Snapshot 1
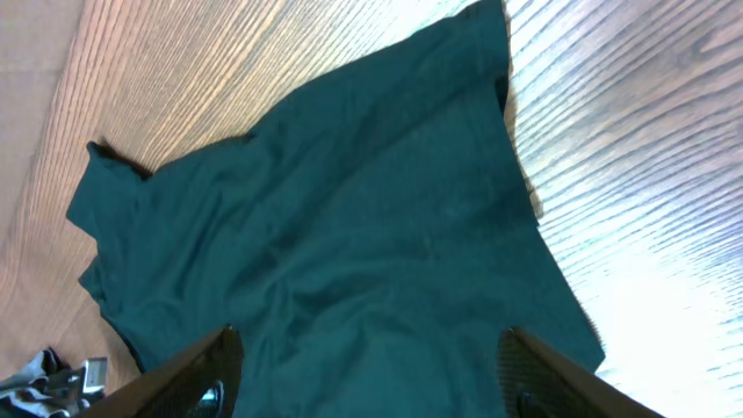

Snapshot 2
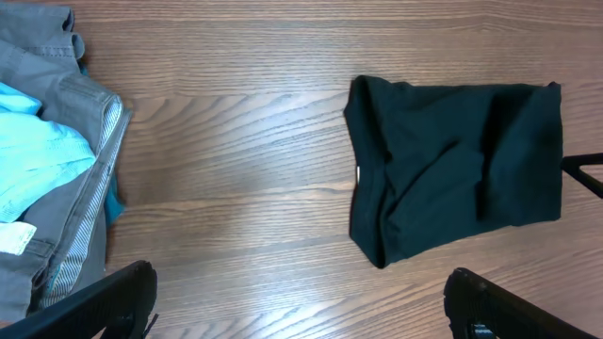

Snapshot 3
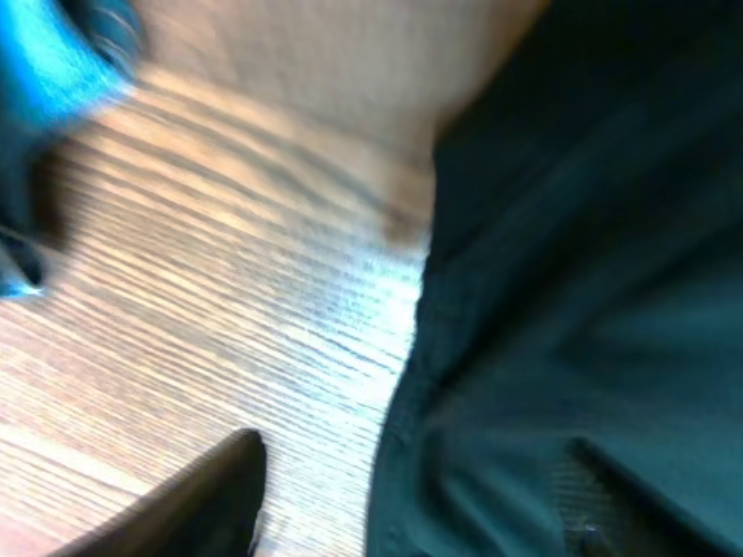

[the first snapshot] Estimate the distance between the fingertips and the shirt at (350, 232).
0.241m
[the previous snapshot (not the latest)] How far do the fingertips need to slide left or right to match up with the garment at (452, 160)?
0.217m to the right
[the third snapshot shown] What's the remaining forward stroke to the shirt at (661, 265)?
0.023m
